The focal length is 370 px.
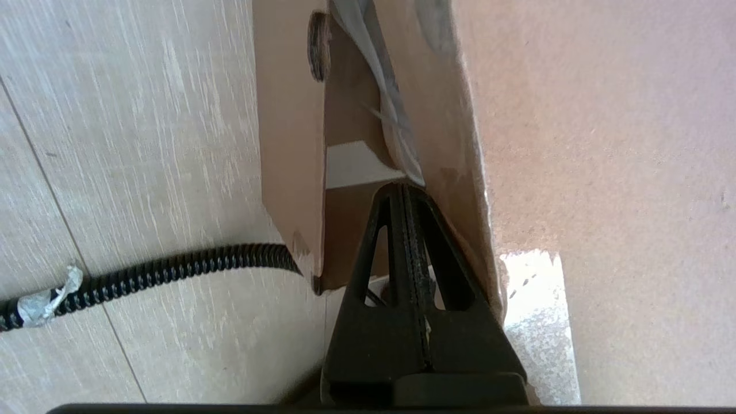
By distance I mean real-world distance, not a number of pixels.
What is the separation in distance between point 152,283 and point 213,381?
0.517 feet

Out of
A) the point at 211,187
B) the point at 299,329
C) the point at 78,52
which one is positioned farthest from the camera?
the point at 299,329

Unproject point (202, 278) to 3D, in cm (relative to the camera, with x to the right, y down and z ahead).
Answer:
(-15.0, 6.0, 36.1)

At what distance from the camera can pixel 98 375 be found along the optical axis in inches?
14.20

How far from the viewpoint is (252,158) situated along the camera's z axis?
0.328 m

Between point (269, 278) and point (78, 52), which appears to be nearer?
point (78, 52)

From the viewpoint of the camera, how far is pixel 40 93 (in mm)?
247

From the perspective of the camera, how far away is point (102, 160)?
0.283m

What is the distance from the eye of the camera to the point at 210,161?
315 millimetres

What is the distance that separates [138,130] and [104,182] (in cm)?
4.8

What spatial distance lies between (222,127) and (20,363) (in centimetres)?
25.6

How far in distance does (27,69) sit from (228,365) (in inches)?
12.64

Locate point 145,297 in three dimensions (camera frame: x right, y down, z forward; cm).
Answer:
(-19.4, 7.5, 34.5)

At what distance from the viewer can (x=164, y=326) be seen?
1.200ft

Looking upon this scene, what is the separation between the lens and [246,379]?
44.1 centimetres

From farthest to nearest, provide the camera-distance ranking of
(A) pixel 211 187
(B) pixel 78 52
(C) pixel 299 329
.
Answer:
(C) pixel 299 329, (A) pixel 211 187, (B) pixel 78 52

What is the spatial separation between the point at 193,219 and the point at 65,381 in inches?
7.53

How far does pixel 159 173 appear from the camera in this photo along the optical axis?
30.4cm

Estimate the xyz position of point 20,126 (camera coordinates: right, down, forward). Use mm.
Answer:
(-221, -58, 249)

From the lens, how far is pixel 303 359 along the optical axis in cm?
47.1

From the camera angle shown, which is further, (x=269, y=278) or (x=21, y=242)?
(x=269, y=278)

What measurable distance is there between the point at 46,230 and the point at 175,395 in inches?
8.64
